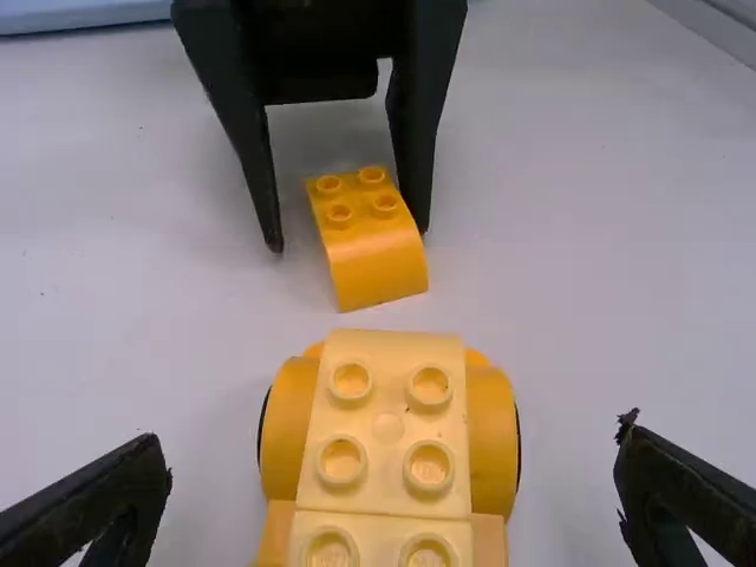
**I'm about to grab the yellow block at <366, 223>. How wide is it? (in cm)**
Probably around 3.1 centimeters.

**Say the depth of the yellow block at <366, 223>. (in cm)**
15.8 centimeters.

